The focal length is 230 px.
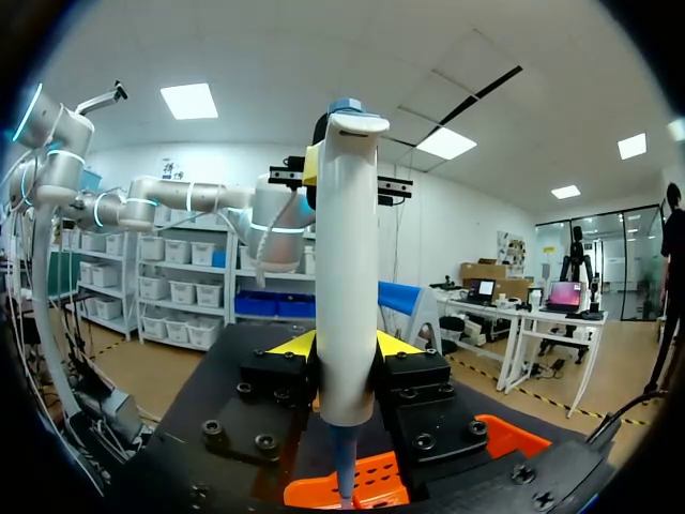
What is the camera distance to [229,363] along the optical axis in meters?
0.537

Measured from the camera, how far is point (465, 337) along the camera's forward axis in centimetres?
274.0

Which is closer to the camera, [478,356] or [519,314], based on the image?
[519,314]

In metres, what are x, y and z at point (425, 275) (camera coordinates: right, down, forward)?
(1.164, 0.365, 3.210)

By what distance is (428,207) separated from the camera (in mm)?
3312

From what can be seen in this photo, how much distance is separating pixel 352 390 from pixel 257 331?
3.104 feet

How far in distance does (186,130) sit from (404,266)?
11.545 feet

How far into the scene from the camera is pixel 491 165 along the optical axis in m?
2.709

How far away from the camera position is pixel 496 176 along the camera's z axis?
9.942 feet

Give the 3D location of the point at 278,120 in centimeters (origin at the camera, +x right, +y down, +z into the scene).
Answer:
(-77.4, -148.1, 217.7)

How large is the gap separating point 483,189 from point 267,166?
377.1 cm

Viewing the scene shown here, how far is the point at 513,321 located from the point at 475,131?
2050 millimetres

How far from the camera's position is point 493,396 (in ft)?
4.284

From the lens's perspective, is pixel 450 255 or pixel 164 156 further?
pixel 450 255

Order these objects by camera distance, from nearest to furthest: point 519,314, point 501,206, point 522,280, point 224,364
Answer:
point 224,364 < point 519,314 < point 522,280 < point 501,206

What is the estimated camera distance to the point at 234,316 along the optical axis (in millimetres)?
1965

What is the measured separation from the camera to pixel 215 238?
228.6 cm

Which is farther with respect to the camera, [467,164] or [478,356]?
[467,164]

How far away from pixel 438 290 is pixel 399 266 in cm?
73.2

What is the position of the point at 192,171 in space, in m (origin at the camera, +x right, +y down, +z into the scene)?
(-2.045, -1.045, 2.339)

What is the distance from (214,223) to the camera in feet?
6.683

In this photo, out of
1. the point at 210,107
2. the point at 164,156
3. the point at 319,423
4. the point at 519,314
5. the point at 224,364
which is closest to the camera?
the point at 319,423

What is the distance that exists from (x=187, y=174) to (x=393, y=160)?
9.498ft
